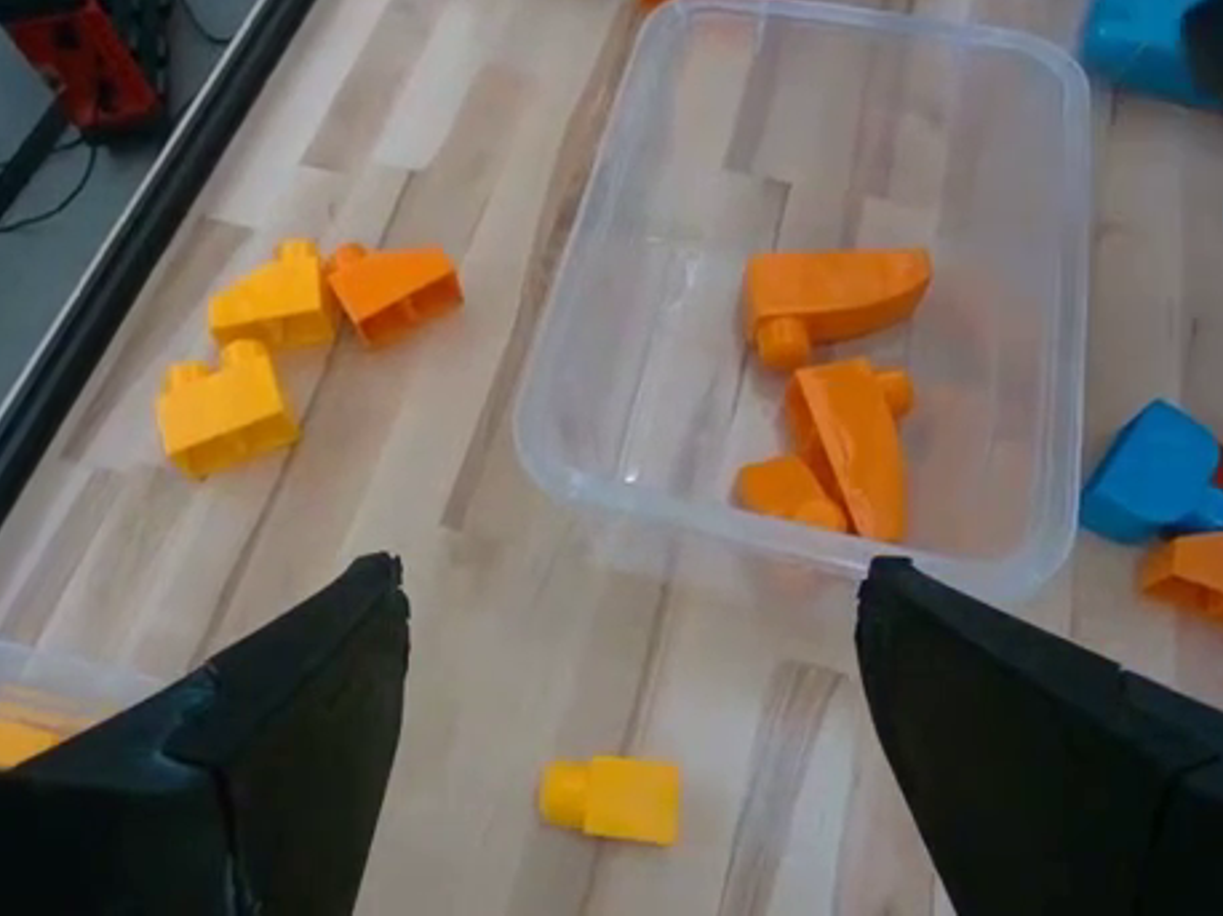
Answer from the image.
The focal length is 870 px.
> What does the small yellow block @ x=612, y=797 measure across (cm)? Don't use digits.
Three centimetres.
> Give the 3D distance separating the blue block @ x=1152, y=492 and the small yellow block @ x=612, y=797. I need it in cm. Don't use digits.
Twenty-eight centimetres.
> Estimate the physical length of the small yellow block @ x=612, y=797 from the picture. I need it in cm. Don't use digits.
Six centimetres.
